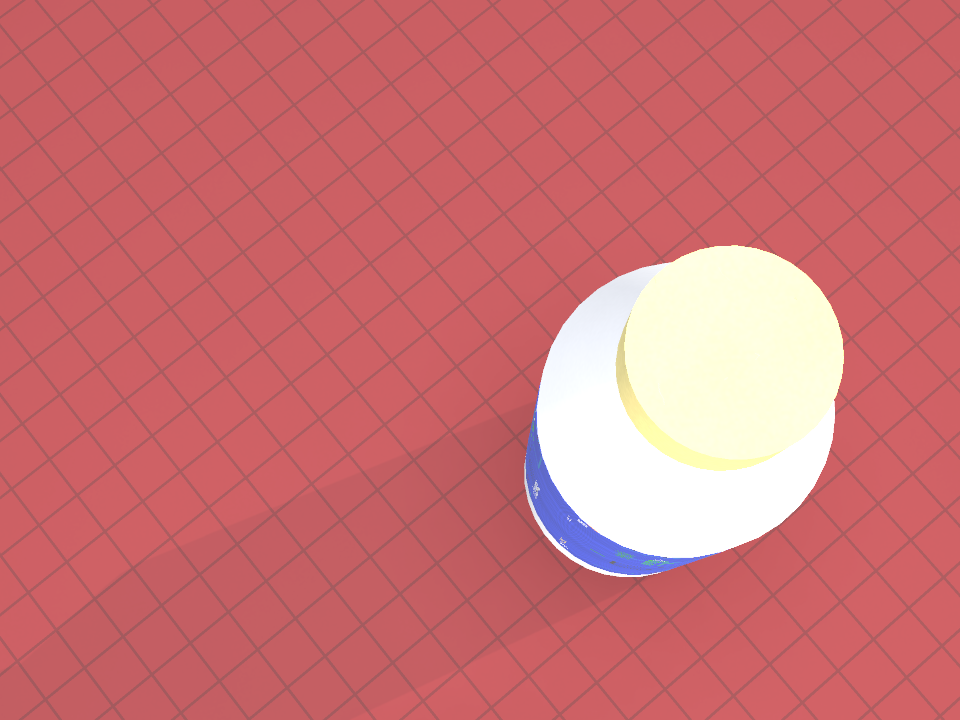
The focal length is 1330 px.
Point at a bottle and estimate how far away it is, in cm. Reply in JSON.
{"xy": [683, 411], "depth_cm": 18.1}
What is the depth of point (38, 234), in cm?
33.7
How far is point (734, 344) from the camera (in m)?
0.183
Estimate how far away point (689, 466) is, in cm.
19.8
